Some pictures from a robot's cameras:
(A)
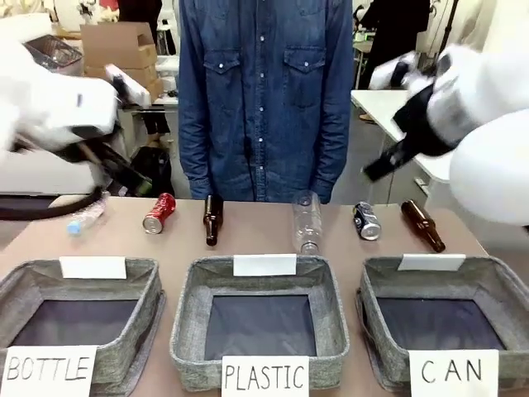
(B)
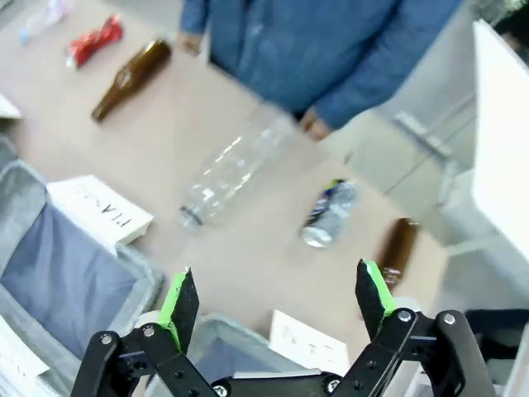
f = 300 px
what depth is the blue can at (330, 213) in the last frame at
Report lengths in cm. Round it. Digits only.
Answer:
46
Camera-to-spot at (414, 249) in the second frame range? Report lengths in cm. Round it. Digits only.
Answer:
53
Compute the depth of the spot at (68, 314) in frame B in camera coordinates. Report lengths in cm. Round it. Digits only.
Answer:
36
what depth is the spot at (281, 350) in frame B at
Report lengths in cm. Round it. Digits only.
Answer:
33
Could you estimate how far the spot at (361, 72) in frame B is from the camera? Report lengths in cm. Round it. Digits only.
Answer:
49
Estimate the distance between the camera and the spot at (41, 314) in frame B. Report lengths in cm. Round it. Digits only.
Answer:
34
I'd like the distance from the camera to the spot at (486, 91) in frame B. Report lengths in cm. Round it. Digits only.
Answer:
77
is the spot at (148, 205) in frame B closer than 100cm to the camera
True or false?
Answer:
true
